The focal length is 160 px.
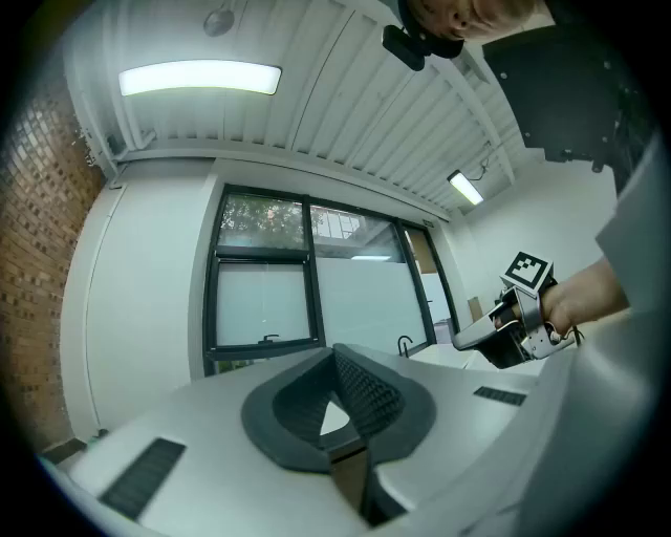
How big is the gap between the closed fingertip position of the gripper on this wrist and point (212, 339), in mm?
1543

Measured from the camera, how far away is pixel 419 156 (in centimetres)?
210.1

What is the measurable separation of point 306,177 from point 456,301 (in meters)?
3.747

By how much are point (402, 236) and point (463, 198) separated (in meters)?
2.312

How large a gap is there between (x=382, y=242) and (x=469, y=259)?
2636 mm

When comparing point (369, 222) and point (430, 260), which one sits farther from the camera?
point (430, 260)

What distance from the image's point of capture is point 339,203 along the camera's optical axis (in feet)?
8.196

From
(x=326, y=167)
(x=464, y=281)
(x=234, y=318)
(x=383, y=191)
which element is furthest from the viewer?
(x=464, y=281)

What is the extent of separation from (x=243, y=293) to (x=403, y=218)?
3315 mm

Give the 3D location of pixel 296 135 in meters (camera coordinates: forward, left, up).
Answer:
(1.578, 0.509, 1.644)

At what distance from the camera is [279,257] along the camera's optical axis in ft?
5.387

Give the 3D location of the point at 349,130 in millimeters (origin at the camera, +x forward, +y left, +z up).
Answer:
(1623, -155, 1755)

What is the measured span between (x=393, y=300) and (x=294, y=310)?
1483 millimetres

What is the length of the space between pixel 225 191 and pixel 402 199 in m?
2.914

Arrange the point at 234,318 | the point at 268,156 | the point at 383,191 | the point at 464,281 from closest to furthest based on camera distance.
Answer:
1. the point at 234,318
2. the point at 268,156
3. the point at 383,191
4. the point at 464,281

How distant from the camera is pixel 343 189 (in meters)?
2.262

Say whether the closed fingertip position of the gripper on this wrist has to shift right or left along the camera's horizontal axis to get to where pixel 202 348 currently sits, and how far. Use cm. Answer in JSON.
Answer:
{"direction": "left", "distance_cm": 111.4}

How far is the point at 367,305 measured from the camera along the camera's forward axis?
2021 millimetres

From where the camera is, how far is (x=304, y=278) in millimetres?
1761

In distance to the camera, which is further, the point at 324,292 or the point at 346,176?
the point at 346,176

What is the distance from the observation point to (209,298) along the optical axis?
3.840ft

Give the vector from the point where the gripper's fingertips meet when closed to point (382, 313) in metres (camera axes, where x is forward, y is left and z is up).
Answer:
(1.983, -0.609, -0.561)

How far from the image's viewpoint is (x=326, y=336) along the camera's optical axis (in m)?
1.616

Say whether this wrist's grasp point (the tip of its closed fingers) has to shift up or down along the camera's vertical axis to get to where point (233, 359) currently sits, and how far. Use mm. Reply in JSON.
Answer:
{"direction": "down", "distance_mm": 709}

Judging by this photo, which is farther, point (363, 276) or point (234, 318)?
point (363, 276)

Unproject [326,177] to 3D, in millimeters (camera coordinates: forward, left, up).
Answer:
(2045, 153, 1286)

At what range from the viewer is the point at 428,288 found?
2.825 metres
